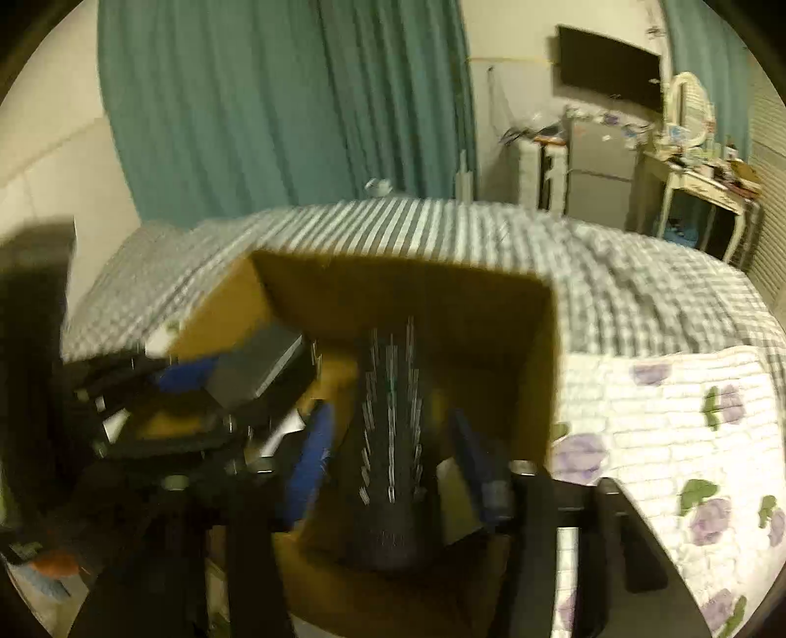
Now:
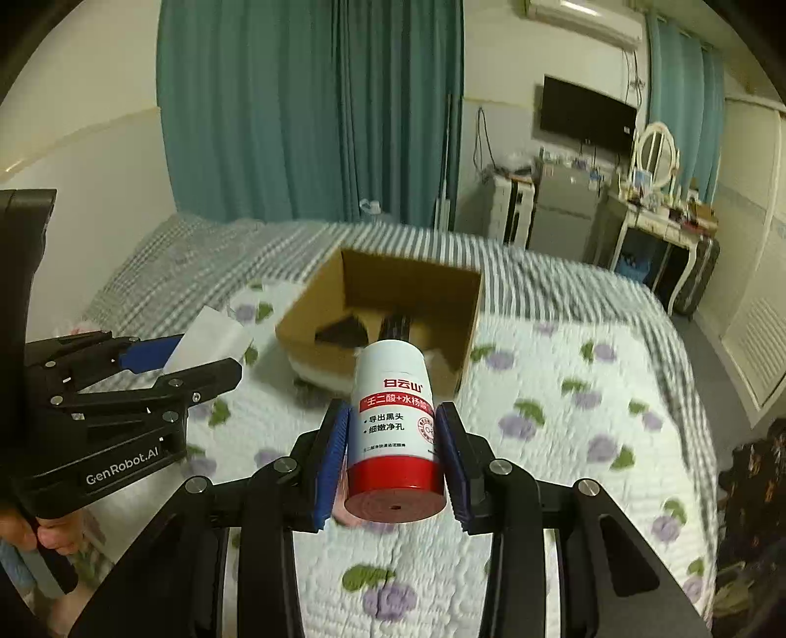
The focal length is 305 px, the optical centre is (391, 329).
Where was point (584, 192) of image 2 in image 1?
[620, 152]
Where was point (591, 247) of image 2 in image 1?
[633, 214]
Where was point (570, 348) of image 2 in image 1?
[691, 407]
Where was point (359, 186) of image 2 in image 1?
[368, 165]
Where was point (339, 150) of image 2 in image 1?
[340, 131]
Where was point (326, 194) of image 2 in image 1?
[331, 180]
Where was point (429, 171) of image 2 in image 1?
[443, 142]
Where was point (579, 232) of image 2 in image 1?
[620, 197]
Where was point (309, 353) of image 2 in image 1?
hidden
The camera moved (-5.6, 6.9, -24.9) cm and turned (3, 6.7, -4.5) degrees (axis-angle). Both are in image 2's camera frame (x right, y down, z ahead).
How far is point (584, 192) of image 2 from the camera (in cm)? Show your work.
Match in image 1: (620, 152)
Lens distortion: too large to triangulate
Depth: about 149.3 cm
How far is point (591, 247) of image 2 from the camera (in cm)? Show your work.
Match in image 1: (633, 214)
Lens distortion: too large to triangulate
Depth: about 185.1 cm
